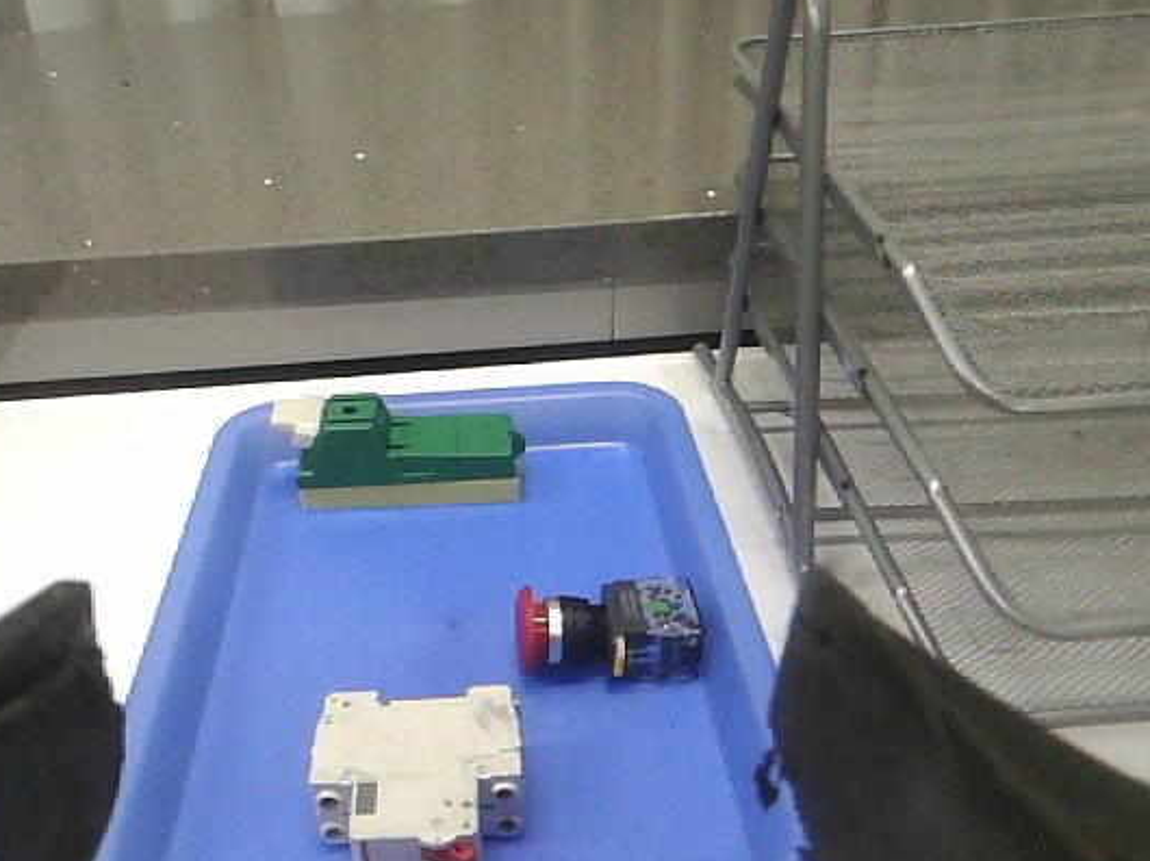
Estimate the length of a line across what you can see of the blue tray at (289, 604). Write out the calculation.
Real size ≈ 25.6 cm
Edges: (138, 675), (766, 646)
Size in the image = √((766 − 138)² + (675 − 646)²) = 629 px
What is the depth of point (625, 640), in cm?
44.2
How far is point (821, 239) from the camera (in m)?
0.436
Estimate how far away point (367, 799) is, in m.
0.370
